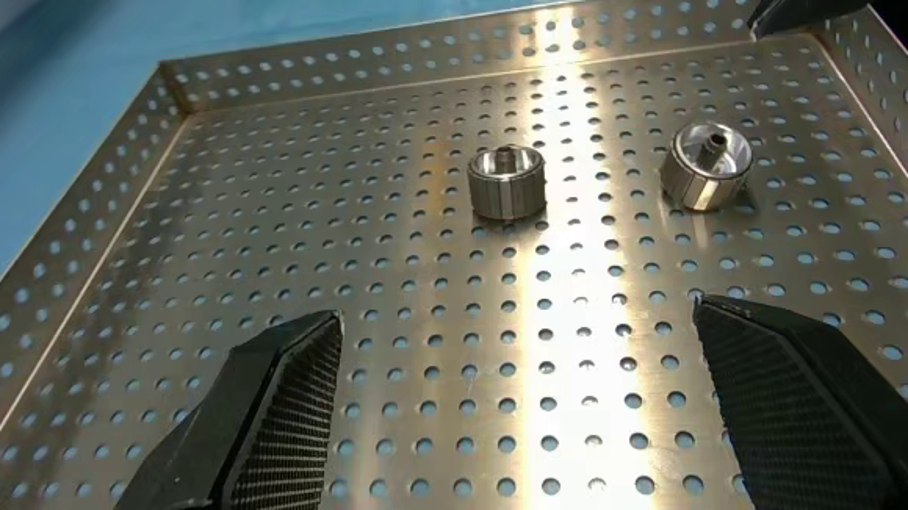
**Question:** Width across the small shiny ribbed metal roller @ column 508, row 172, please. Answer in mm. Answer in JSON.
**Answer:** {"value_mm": 35}

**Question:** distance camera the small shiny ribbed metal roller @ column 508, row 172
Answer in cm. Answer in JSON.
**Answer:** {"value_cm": 30.3}

